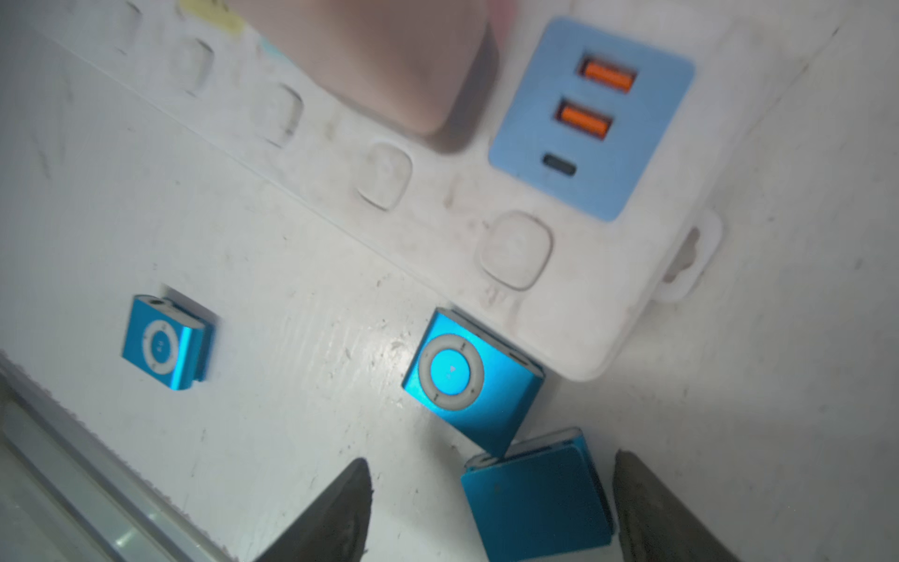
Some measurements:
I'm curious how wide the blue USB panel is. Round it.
3 cm.
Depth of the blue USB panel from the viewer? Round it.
7 cm.
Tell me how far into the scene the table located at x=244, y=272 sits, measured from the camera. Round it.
14 cm.
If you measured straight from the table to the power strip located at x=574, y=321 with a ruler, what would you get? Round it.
14 cm.
